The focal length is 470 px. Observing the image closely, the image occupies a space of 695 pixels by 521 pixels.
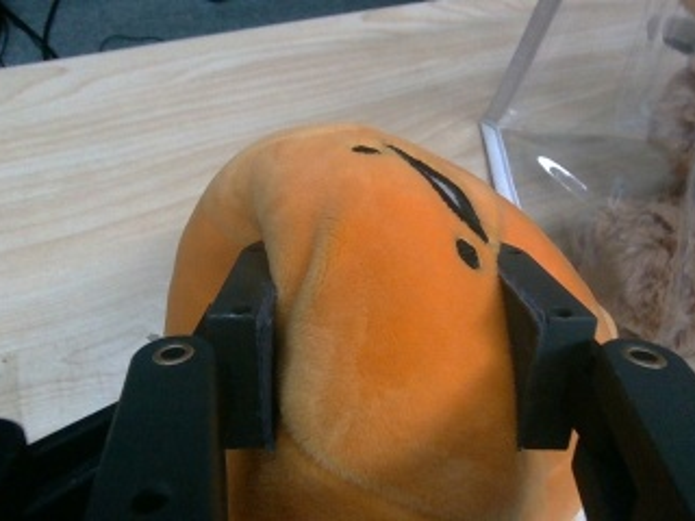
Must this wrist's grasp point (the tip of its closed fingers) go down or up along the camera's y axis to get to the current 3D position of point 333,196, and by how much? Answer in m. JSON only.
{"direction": "up", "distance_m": 0.020}

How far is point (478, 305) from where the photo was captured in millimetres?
88

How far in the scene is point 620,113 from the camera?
30.9cm

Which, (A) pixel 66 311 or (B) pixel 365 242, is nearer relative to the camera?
(B) pixel 365 242

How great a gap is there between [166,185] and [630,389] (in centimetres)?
23.7

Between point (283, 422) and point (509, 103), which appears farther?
point (509, 103)

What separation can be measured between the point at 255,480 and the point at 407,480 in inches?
1.00

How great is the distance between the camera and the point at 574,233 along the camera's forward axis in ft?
0.846

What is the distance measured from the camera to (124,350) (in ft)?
0.677

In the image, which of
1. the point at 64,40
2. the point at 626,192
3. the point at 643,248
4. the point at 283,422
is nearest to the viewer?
the point at 283,422

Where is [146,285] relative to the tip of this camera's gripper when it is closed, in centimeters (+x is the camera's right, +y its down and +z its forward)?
(-10.3, 0.4, 10.9)

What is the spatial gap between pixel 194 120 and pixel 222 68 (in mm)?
48

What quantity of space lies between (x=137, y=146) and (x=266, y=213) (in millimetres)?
200

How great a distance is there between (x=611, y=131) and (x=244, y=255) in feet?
0.944

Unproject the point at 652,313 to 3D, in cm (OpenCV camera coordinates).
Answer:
(12.4, 2.2, 19.3)

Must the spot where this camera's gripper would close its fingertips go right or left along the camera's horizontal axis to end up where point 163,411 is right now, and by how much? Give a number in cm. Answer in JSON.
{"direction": "left", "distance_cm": 3.0}

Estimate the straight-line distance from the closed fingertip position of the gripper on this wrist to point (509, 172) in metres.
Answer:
0.187

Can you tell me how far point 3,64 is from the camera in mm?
1097

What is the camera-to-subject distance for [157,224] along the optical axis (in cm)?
23.9

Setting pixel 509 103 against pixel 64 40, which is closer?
pixel 509 103

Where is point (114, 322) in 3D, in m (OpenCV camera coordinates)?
(-0.107, 0.028, 0.212)

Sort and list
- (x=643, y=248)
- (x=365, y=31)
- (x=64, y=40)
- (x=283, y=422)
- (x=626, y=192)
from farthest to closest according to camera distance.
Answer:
(x=64, y=40), (x=365, y=31), (x=626, y=192), (x=643, y=248), (x=283, y=422)

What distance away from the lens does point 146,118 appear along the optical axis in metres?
0.271

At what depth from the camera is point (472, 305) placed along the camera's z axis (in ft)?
0.286

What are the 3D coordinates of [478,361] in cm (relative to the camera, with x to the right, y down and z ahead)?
(2.3, 1.8, 8.3)

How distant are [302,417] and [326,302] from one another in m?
0.019

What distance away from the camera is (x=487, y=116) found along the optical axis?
0.286 m
